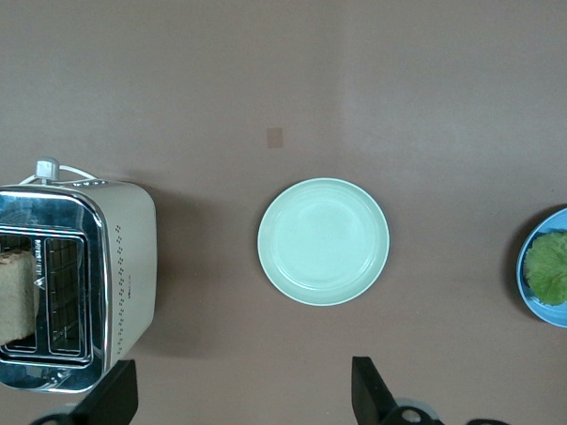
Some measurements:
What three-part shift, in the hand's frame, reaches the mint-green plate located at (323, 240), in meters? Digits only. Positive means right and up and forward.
[0.094, 0.009, 0.407]
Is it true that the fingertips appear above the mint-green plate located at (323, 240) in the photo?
no
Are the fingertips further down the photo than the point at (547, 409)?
no
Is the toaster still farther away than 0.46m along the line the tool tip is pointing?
no
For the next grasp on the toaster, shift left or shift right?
left
